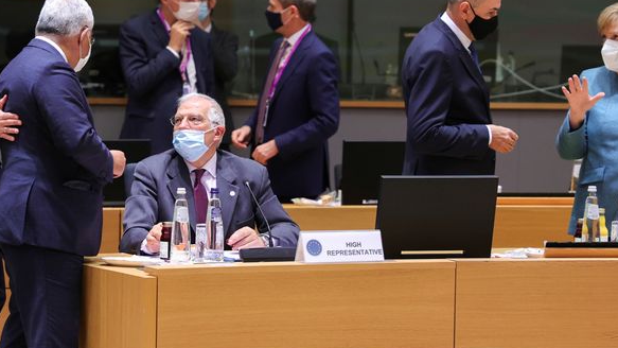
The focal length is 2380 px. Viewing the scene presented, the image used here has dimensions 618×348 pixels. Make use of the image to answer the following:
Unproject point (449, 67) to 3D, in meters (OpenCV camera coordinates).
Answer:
(0.52, -0.39, 8.79)

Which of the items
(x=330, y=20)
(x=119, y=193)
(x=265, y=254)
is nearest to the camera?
(x=265, y=254)

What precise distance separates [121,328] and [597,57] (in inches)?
343

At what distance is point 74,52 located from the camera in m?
7.61

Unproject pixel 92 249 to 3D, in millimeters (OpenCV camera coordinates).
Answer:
(-668, 234, 7357)

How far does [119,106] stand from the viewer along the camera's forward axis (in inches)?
550

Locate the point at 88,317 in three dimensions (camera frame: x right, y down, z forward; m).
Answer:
(-0.67, 0.44, 7.28)

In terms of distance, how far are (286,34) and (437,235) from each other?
5.00 meters

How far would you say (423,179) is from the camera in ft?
22.5

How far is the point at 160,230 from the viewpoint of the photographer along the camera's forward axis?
7.50 m

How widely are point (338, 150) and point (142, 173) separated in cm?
654

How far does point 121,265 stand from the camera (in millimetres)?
7120

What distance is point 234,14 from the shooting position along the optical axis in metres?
14.3

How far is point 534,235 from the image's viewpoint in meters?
10.6

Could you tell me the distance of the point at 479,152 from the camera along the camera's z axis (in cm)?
885

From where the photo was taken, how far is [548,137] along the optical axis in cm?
1492

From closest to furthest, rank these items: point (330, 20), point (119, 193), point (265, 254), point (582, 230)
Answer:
point (265, 254) → point (582, 230) → point (119, 193) → point (330, 20)

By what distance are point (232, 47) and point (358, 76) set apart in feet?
4.59

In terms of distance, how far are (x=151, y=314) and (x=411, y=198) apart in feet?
3.09

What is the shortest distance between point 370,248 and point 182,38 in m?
5.66

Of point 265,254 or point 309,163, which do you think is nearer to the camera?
point 265,254

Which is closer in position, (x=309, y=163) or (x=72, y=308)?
(x=72, y=308)

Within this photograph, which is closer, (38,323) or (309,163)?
(38,323)
